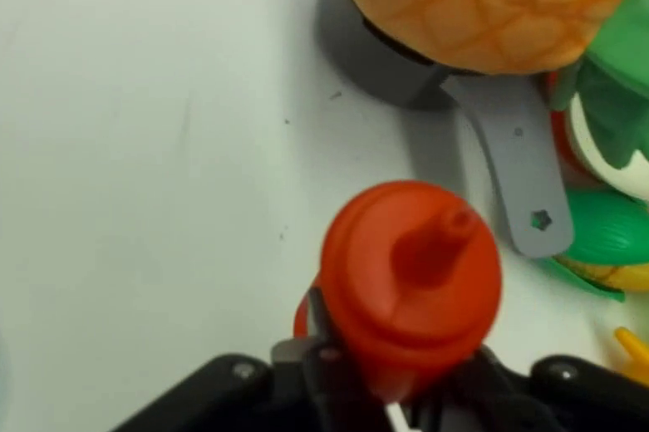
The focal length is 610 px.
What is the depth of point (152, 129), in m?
0.312
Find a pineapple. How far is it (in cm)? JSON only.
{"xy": [499, 9], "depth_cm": 18.4}
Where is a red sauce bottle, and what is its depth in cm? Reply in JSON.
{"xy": [413, 271], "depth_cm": 11.3}
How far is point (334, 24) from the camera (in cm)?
29.4
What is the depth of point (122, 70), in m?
0.313
